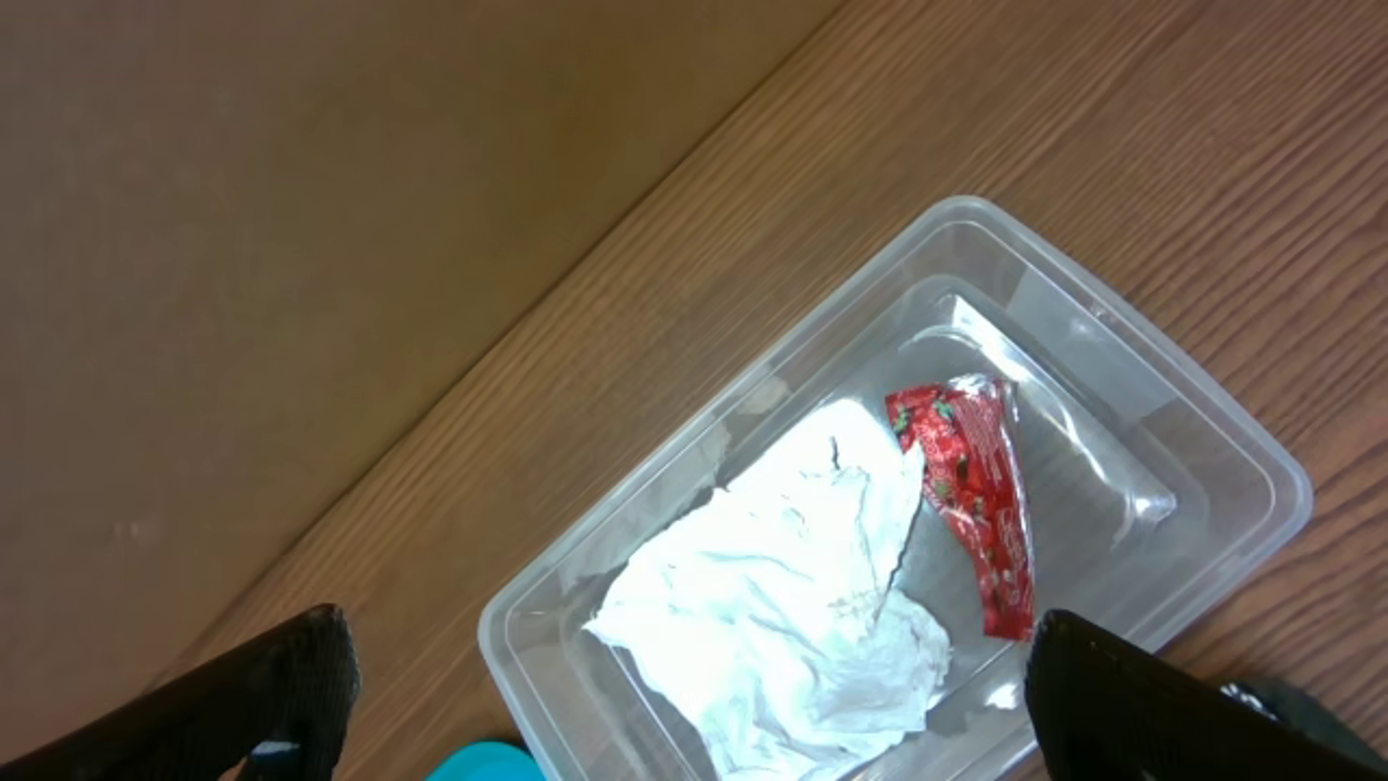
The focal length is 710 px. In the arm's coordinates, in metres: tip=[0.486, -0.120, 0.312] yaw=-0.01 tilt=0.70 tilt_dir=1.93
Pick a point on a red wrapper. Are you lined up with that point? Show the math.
Red wrapper: pixel (957, 415)
Spot straight below the gripper: (855, 570)
Gap right in the image ≈ 0.055 m
Gap up in the image ≈ 0.080 m
Image right, in the arm's axes = (cos(yaw), sin(yaw)) = (cos(-0.01), sin(-0.01)) = (1.000, -0.010)
Image up, in the arm's axes = (-sin(yaw), cos(yaw)) = (0.010, 1.000)
Move = gap right × image right + gap up × image up = 0.055 × (1.000, -0.010) + 0.080 × (0.010, 1.000) = (0.056, 0.079) m
Target = tip + move = (0.486, -0.120) + (0.056, 0.079) = (0.542, -0.041) m
Distance to move = √(0.056² + 0.079²) = 0.097 m
Lined up (within 0.02 m)? 0.097 ≥ 0.02, so no
